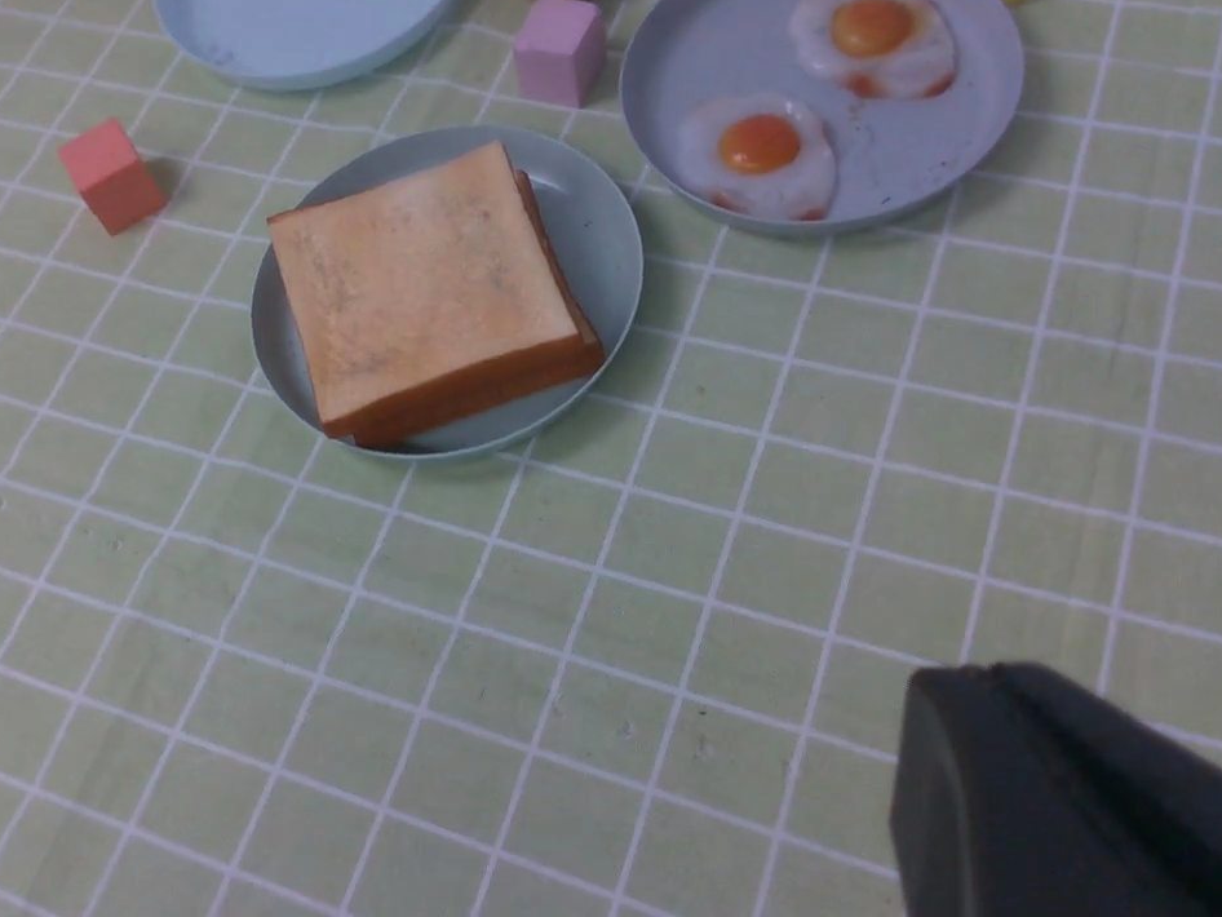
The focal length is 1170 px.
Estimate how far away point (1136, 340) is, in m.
0.483
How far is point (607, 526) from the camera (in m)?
0.493
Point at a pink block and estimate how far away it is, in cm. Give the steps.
Pixel: (561, 36)
Opposite edges: (514, 43), (603, 58)
Size in pixels = sqrt((603 - 514)^2 + (58 - 43)^2) = 90 px
Actual size: about 4.7 cm
Depth = focal length * actual size / size in pixels = 1170 * 4.7 / 90 = 61.1 cm
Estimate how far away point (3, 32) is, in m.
0.715
